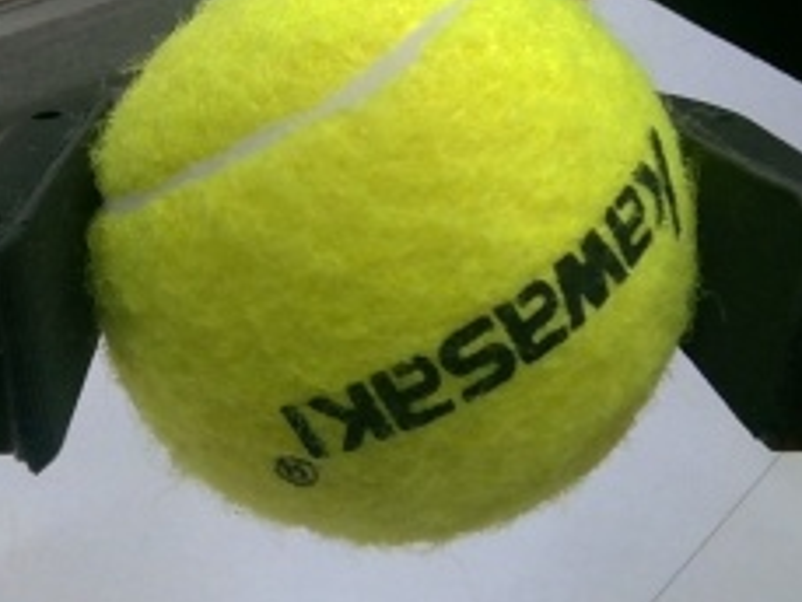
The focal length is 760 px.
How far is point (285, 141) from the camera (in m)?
0.076
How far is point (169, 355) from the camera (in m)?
0.084
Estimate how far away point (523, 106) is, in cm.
7.6
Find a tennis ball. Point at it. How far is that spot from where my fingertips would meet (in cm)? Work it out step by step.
Where the fingertips would meet: pixel (358, 177), depth ~ 10.8 cm
Tennis ball: pixel (393, 253), depth ~ 7.3 cm
Ahead = object depth - fingertip depth = 7.3 - 10.8 = -3.5 cm
Right of the fingertips ~ 0.2 cm
Down from the fingertips ~ 0.9 cm
Total distance = sqrt(ahead**2 + right**2 + down**2) = sqrt((-3.5)**2 + 0.2**2 + 0.9**2) = 3.6 cm
